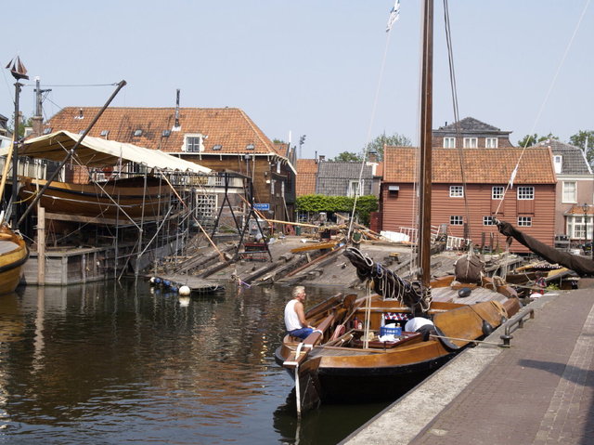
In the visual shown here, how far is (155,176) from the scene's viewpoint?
125 feet

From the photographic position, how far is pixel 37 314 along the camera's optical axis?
989 inches

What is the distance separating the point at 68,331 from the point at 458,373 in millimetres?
14003

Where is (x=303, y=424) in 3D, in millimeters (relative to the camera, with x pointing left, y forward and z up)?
(-108, 12930, -3611)

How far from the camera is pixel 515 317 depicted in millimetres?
16875

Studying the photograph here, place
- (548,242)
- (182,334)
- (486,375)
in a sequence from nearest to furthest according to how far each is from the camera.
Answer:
(486,375) → (182,334) → (548,242)

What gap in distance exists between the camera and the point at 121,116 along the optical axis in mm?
60062

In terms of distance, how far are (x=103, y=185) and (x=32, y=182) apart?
20.8 ft

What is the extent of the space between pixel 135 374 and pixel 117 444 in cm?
495

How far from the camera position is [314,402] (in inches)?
523

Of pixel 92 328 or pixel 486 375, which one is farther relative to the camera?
pixel 92 328

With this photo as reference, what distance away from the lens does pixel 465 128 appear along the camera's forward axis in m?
75.6

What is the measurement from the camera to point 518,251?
52.2 meters

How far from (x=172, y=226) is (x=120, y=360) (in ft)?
93.3

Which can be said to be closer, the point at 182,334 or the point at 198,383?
the point at 198,383

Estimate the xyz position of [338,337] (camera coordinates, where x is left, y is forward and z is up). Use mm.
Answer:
(-836, 14602, -2331)

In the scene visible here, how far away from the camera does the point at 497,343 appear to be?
592 inches

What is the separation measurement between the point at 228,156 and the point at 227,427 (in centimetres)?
4395

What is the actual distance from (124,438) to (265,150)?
1755 inches

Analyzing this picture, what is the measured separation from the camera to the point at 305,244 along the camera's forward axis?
43.9m

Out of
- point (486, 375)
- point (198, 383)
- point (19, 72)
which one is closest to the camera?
point (486, 375)

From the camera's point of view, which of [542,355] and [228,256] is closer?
[542,355]

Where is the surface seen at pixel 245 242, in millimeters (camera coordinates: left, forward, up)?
(3190, 44656, -1207)
